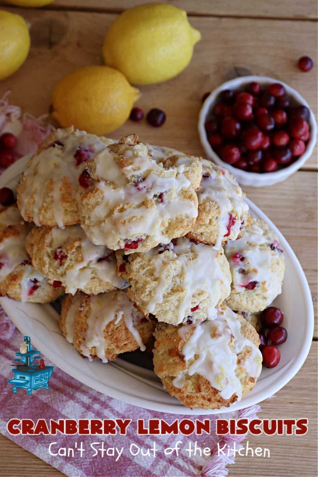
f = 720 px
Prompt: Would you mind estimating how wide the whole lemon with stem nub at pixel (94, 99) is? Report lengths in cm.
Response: I'd put it at 6.3 centimetres.

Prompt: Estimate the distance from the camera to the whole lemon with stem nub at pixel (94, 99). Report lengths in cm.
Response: Estimated at 67.2 centimetres.

